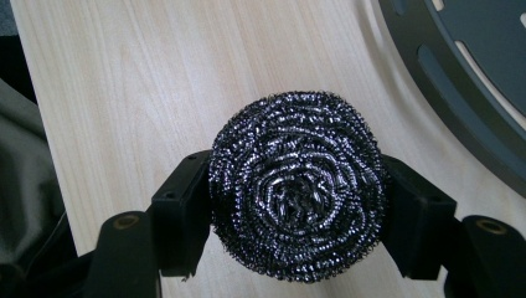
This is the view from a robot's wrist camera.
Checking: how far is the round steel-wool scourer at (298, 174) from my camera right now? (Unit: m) It's about 0.064 m away.
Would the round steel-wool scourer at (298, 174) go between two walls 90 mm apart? Yes.
